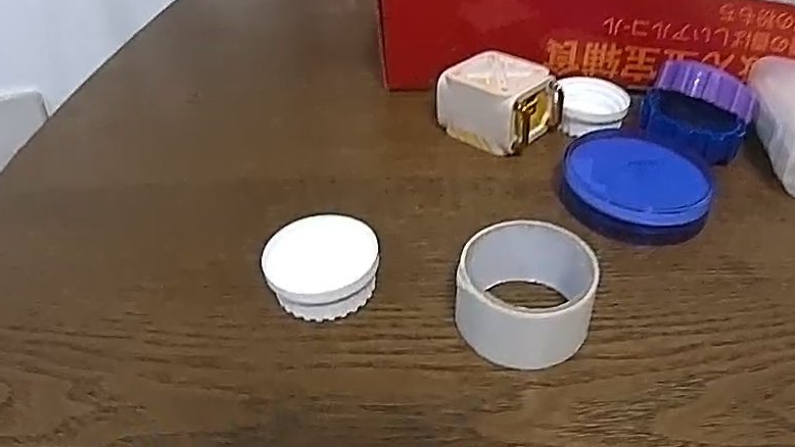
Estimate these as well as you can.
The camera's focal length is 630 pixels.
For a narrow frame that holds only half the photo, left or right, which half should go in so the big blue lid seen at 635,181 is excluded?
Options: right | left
left

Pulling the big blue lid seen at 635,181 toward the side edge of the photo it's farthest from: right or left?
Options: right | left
left

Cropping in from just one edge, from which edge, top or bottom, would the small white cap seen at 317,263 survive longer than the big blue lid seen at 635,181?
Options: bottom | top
top

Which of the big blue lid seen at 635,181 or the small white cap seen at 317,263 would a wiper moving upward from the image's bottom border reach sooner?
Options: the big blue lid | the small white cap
the small white cap

